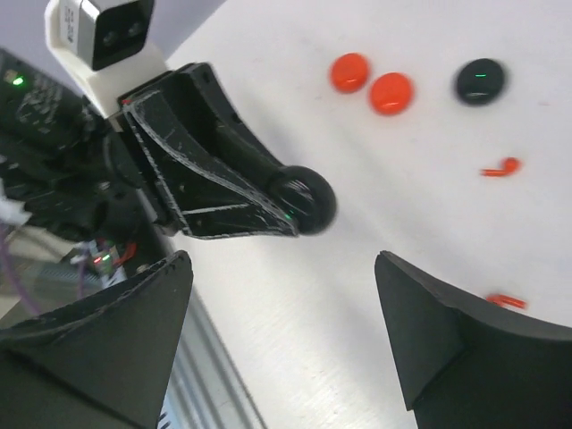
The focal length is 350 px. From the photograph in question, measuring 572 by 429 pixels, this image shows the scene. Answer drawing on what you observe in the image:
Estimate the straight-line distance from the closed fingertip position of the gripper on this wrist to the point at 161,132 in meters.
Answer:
0.11

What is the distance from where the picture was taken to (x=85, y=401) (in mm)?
71

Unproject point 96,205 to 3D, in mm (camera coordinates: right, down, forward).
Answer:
(-228, -14, 413)

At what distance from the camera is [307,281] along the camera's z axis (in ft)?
1.23

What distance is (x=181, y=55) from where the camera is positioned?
58.3 cm

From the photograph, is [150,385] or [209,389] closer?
[150,385]

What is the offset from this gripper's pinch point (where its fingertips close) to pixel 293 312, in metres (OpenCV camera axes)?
(0.008, 0.084, 0.222)

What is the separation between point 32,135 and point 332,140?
29.1cm

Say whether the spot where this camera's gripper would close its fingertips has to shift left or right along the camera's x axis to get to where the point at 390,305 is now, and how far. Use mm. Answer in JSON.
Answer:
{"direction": "right", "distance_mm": 40}

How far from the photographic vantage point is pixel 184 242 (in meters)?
0.47

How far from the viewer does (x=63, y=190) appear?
29.2 cm

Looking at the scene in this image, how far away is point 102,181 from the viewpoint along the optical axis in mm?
293

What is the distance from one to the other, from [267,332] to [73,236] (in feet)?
0.83

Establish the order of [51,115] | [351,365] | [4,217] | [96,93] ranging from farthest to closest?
1. [4,217]
2. [351,365]
3. [51,115]
4. [96,93]

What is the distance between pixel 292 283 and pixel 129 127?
0.24m

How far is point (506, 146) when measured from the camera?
33.1 cm

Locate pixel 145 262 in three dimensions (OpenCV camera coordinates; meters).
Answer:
(-0.194, 0.062, 0.472)

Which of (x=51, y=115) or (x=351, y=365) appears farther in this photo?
(x=351, y=365)

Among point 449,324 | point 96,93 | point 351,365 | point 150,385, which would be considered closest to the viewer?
point 449,324

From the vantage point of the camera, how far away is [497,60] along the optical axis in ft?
1.17

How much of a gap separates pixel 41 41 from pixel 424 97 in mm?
596

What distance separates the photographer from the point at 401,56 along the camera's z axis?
40.6cm

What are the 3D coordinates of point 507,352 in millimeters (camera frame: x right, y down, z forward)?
(40, 24, 62)

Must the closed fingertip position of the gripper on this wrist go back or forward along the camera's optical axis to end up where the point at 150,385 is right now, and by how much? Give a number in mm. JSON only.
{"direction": "back", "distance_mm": 45}

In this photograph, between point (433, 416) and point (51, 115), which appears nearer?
point (433, 416)

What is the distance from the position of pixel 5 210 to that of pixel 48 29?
25.5 centimetres

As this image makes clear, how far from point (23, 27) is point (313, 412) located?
26.63 inches
